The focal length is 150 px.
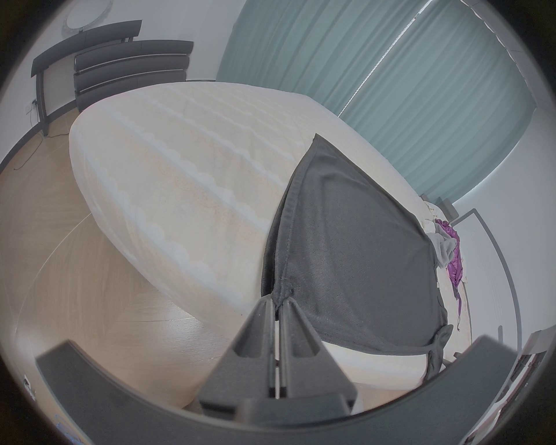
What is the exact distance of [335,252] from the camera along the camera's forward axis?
0.18m

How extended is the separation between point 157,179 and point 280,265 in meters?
0.15

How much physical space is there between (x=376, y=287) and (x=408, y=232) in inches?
11.21

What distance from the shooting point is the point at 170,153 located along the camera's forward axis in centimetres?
15.0

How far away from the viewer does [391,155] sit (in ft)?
4.14

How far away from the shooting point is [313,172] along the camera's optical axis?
24.9 centimetres

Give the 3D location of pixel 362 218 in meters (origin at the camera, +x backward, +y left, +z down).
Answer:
(-0.249, -0.154, -0.009)

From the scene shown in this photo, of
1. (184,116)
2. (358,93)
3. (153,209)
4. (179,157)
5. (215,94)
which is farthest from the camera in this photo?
(358,93)

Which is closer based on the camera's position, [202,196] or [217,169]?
[202,196]

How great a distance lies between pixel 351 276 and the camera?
168 millimetres

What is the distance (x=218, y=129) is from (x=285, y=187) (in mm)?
150

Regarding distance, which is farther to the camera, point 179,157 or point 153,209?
point 179,157

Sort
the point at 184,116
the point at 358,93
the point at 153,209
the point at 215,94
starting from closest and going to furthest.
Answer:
1. the point at 153,209
2. the point at 184,116
3. the point at 215,94
4. the point at 358,93

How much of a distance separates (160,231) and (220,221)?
0.06 m

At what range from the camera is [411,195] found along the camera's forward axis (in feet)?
2.70

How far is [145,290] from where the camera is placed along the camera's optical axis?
356 mm

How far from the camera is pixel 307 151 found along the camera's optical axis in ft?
0.95

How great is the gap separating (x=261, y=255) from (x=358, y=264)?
0.446 feet

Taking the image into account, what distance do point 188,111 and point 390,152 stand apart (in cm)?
178.5

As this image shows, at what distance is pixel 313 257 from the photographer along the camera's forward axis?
0.15 metres

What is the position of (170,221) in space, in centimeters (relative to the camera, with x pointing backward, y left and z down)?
(-12.2, 9.9, -0.1)

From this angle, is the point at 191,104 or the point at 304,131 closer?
the point at 191,104

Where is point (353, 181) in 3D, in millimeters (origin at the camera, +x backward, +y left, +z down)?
(-312, -171, -93)
